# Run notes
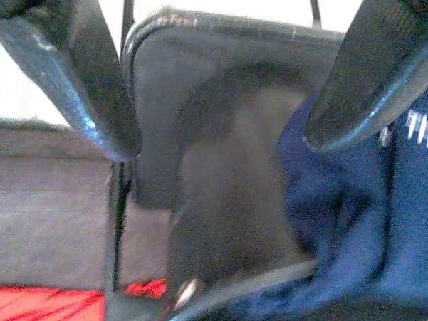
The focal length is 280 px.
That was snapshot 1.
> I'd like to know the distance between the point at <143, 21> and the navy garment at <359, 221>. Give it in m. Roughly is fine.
0.28
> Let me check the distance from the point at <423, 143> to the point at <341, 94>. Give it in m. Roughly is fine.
0.09
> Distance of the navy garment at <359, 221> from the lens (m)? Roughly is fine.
0.14
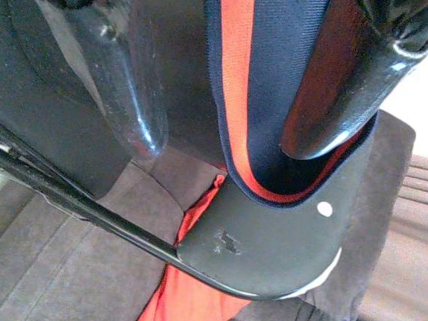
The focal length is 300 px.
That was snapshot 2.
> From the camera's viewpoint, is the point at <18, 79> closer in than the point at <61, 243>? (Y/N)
Y
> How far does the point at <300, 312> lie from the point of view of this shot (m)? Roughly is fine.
0.73
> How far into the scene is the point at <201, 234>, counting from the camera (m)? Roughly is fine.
0.33
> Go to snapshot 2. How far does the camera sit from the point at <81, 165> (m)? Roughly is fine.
0.40
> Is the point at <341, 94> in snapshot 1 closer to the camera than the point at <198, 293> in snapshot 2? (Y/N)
Y
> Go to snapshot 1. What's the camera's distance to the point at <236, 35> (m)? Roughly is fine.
0.32
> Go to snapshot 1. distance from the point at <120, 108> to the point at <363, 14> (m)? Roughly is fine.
0.07
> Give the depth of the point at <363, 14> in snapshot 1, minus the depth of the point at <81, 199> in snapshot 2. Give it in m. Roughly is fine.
-0.23
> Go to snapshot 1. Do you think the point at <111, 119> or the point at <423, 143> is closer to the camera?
point at <111, 119>
